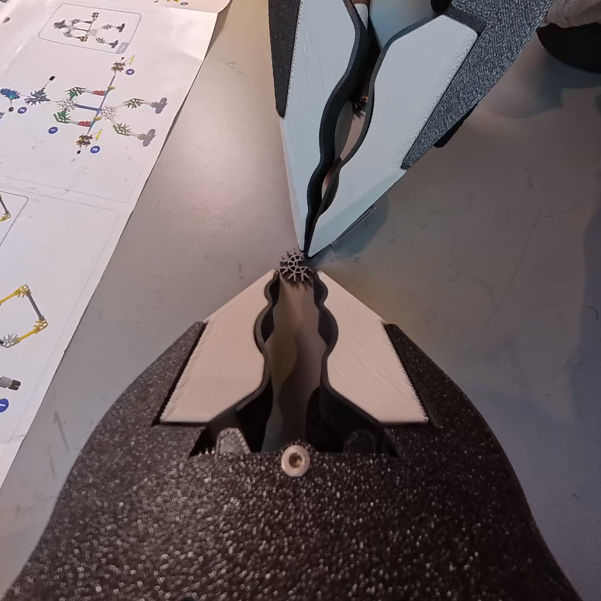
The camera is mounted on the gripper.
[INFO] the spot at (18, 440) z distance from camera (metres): 0.131
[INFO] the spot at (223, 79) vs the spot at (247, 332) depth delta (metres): 0.108
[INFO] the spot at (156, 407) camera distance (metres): 0.066
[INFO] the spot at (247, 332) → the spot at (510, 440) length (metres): 0.149
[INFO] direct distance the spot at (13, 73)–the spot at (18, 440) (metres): 0.271
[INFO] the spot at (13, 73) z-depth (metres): 0.197
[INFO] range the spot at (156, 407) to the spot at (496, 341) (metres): 0.171
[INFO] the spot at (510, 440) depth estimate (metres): 0.132
